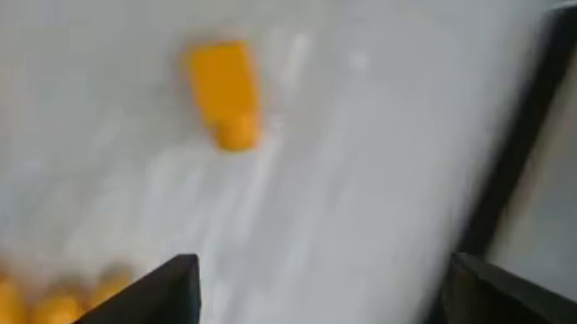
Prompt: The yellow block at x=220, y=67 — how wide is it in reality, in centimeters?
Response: ~3.1 cm.

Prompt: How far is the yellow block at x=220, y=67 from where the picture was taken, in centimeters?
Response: ~27.9 cm.

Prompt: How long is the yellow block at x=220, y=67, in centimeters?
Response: ~5.7 cm.

